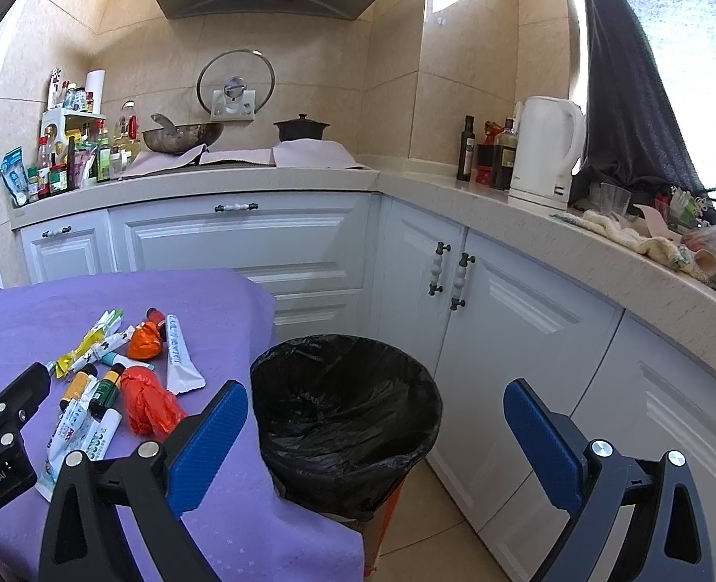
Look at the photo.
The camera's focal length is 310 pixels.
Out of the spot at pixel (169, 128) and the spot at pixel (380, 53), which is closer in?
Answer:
the spot at pixel (169, 128)
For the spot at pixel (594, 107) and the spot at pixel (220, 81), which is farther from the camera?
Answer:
the spot at pixel (220, 81)
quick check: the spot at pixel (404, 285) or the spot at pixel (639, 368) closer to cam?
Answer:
the spot at pixel (639, 368)
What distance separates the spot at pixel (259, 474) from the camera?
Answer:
0.206 m
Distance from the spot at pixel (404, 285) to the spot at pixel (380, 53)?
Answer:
1.010 m
